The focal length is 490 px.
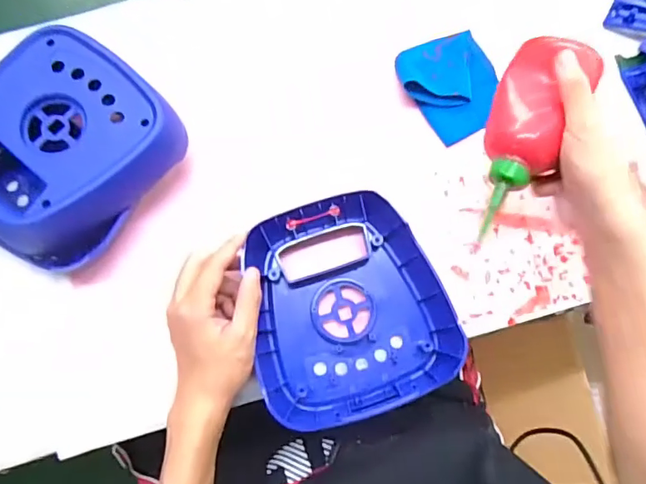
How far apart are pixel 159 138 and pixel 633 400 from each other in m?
0.413

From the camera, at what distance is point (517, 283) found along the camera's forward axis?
0.453 meters

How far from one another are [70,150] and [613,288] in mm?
433

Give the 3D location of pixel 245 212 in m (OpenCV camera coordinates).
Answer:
(-0.081, -0.031, 0.510)

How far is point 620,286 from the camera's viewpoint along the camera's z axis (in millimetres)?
347

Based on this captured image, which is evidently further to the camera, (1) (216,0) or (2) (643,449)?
(1) (216,0)

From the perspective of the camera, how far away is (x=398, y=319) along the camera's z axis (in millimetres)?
435

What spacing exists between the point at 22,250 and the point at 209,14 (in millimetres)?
293

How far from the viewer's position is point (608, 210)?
1.142ft

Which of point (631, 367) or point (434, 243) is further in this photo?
point (434, 243)

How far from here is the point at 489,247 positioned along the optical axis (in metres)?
0.460

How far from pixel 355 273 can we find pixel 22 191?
323mm

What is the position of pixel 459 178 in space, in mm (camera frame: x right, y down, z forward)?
(132, -61, 473)

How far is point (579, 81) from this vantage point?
352 millimetres

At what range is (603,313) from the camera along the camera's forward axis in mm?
363

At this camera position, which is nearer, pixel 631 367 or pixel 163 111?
pixel 631 367

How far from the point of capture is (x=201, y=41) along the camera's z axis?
0.489 meters

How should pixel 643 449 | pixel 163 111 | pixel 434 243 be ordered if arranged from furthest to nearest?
pixel 434 243
pixel 163 111
pixel 643 449

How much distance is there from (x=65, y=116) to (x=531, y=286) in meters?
0.438

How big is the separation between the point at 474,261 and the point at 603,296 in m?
0.117

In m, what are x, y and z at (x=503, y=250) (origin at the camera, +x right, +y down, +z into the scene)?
(0.168, 0.008, 0.460)

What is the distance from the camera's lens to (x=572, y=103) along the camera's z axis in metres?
0.353

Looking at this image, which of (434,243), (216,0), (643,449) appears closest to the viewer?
(643,449)
